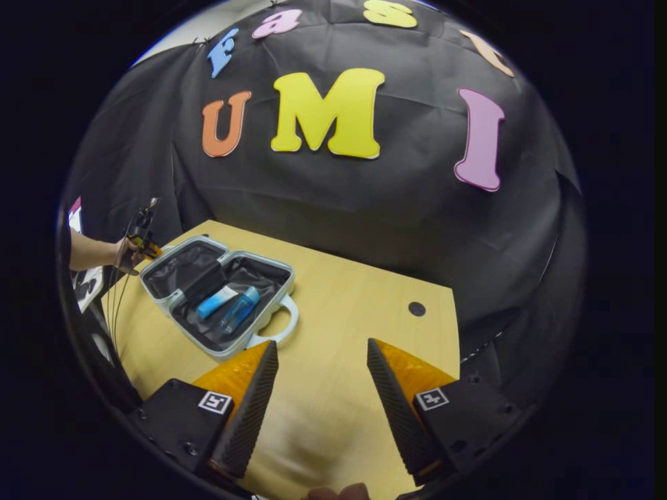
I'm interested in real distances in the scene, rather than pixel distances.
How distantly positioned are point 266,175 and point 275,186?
0.05m

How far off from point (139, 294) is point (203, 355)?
330 mm

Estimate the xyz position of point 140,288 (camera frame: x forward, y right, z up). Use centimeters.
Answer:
(48.8, -57.1, -11.3)

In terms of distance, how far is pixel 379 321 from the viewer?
0.53 m

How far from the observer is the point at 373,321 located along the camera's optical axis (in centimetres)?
52.7

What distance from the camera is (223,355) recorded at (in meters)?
0.32

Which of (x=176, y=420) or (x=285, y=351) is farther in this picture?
(x=285, y=351)

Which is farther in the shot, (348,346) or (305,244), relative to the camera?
(305,244)

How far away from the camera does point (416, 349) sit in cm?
45.0

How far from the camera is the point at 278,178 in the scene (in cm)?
68.4

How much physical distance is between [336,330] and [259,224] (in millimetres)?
508

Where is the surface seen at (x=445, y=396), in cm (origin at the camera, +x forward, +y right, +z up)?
(6.3, 4.5, -6.2)

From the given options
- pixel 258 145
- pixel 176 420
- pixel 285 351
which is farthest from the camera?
pixel 258 145

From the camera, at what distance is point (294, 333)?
477 mm

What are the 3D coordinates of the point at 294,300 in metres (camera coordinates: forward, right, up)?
(0.568, -0.100, -0.145)

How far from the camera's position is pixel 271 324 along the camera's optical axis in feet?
1.57

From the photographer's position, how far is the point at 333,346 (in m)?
0.46

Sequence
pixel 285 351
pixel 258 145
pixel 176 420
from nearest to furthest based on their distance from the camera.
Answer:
pixel 176 420, pixel 285 351, pixel 258 145

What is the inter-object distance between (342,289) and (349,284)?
0.03 meters

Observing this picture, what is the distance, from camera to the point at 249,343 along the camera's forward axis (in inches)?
14.99

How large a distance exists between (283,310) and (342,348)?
0.570 ft

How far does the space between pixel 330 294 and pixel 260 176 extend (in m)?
0.48

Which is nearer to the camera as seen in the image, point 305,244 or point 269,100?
point 269,100
